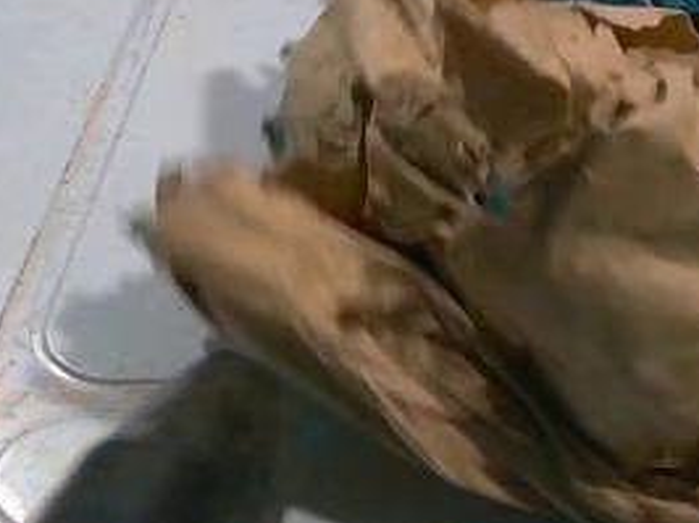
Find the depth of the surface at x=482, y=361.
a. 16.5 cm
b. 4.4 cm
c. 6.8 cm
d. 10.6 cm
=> d.
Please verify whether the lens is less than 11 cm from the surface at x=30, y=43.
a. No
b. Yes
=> a.
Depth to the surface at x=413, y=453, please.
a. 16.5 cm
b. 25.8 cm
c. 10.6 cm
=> c.
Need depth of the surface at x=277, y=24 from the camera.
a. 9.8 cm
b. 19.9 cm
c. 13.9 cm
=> b.
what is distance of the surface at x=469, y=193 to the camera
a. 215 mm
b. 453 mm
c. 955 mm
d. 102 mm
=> d.
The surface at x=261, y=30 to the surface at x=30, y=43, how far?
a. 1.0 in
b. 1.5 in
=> b.
